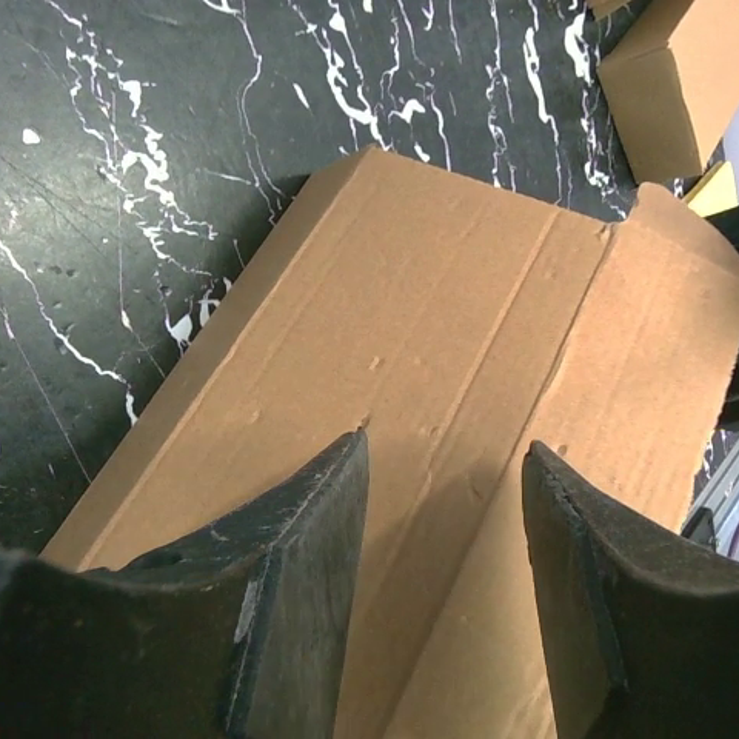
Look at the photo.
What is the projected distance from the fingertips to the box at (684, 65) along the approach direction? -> 314 mm along the approach axis.
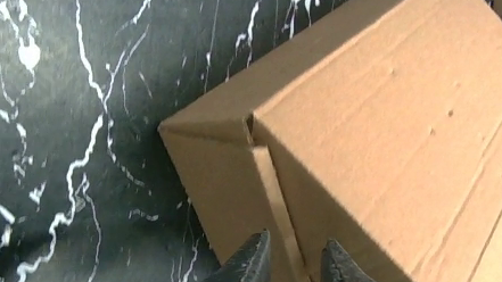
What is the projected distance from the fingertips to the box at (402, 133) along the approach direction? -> 42 mm along the approach axis.
